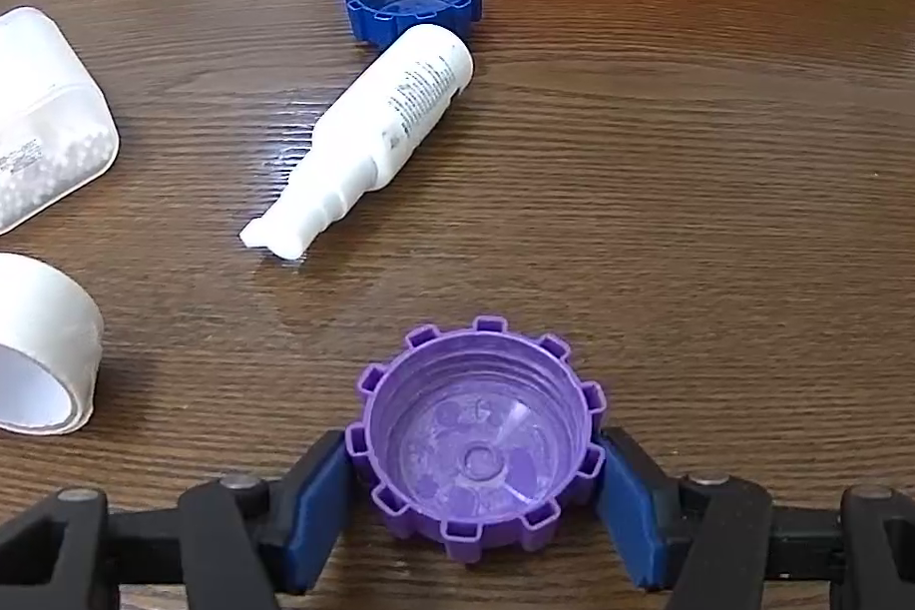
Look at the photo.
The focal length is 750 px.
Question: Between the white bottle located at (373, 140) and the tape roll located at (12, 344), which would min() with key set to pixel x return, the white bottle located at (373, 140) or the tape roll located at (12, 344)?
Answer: the tape roll

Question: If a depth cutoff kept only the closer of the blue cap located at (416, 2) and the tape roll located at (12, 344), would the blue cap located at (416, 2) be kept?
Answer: no

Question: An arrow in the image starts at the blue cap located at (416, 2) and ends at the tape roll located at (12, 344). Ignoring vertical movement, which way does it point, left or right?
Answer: left

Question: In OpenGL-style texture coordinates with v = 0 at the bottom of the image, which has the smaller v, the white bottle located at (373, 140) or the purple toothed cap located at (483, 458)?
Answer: the purple toothed cap

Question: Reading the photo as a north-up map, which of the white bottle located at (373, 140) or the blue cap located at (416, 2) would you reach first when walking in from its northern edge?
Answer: the blue cap

